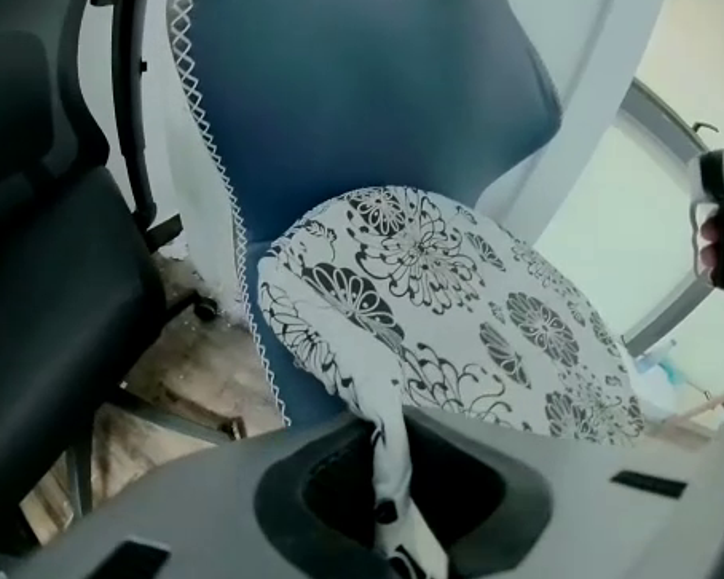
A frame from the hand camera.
**How far are pixel x=193, y=399 and pixel x=329, y=206 from each other, in cm? Roughly is fine.**
60

**How far are pixel x=222, y=413 and pixel x=263, y=421 from each other, in cm? Roughly is fine.**
10

**How far are pixel x=566, y=144 and pixel x=219, y=236 from each other, in cm? Roughly is fine.**
81

**What's the camera depth reading for pixel x=263, y=421, in cm? Roughly is fine.**
52

**Compute the depth of pixel x=571, y=233 in camera coordinates. Use cm. Roughly is fine.**
43

